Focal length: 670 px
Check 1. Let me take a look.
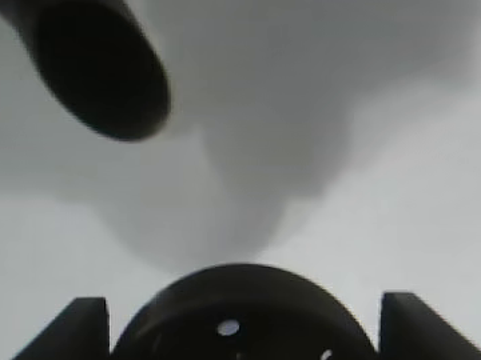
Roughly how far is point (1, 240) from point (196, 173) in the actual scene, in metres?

I'd say 0.055 m.

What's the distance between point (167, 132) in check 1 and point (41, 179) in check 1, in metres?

About 0.035 m.

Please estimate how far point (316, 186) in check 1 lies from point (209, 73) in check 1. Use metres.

That's roughly 0.041 m.

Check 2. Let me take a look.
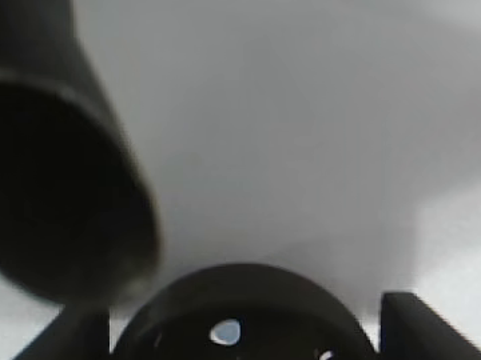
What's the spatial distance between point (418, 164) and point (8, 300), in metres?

Around 0.092 m.

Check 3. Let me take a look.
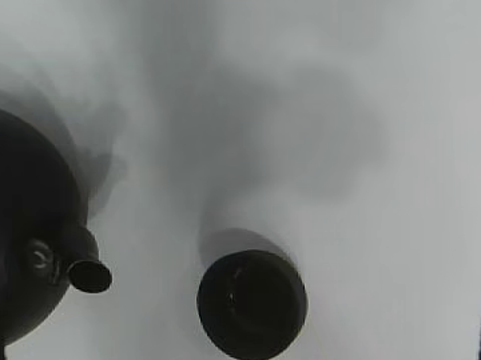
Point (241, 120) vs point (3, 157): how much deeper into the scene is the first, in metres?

By about 0.060 m.

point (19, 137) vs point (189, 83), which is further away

Point (189, 83).

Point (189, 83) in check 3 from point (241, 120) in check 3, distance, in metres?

Straight line: 0.035 m.

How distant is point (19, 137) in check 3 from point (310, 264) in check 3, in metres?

It's about 0.149 m.

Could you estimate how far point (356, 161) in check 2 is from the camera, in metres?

It's roughly 0.142 m from the lens.

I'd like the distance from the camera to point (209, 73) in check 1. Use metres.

It's roughly 0.172 m from the lens.

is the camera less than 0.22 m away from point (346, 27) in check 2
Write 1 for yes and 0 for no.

1

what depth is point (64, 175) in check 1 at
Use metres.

Its depth is about 0.174 m.

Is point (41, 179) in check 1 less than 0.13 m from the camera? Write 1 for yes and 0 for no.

0

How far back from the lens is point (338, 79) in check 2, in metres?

Looks like 0.138 m.

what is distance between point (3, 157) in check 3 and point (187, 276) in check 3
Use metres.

Approximately 0.120 m.

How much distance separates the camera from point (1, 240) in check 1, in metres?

Depth: 0.178 m.

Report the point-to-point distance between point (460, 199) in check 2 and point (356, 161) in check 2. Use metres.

Estimated: 0.024 m.

